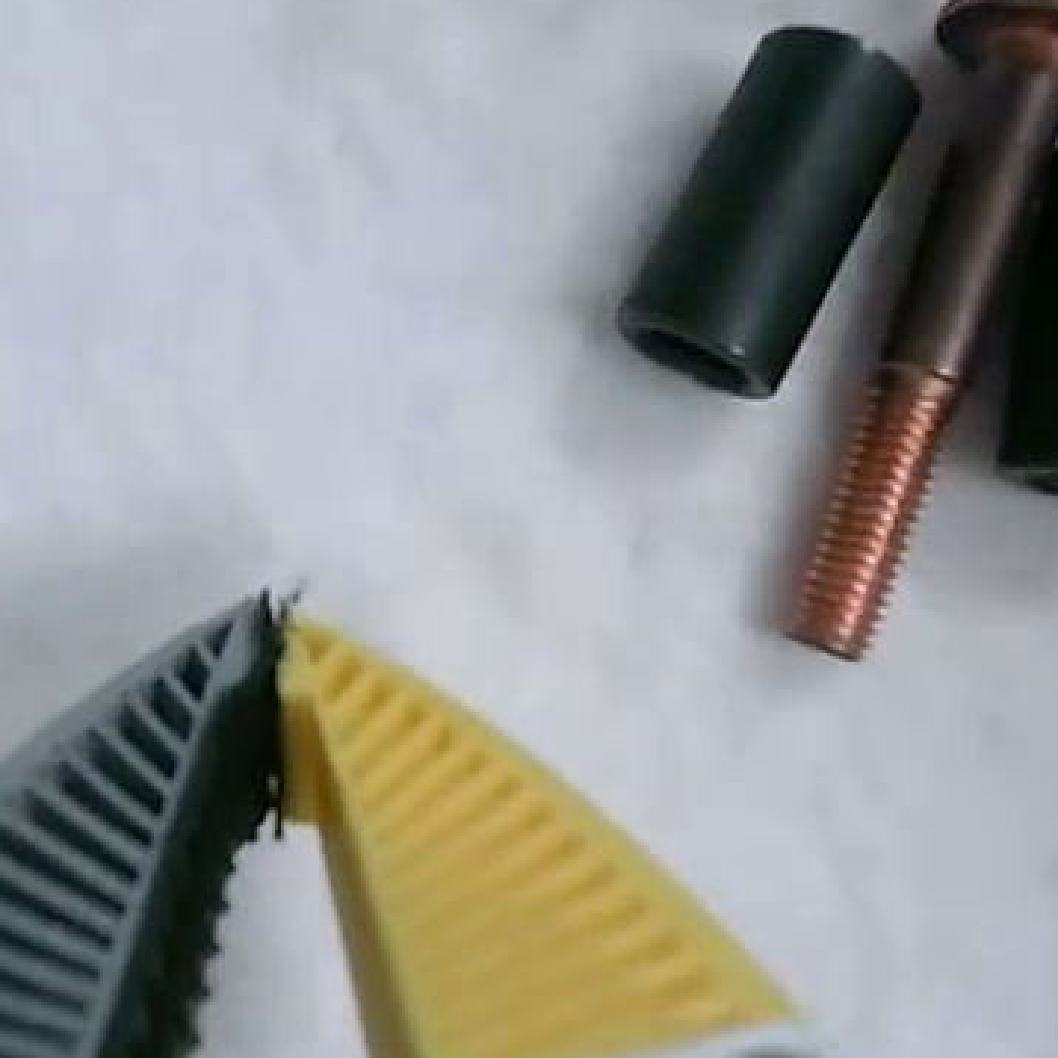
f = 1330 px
the sleeve near (772, 205) grasp width: 18 mm
the sleeve near (772, 205) len: 37 mm
the sleeve near (772, 205) distance from lens: 133 mm
real distance the bolt near (958, 285) to the sleeve near (772, 205): 21 mm
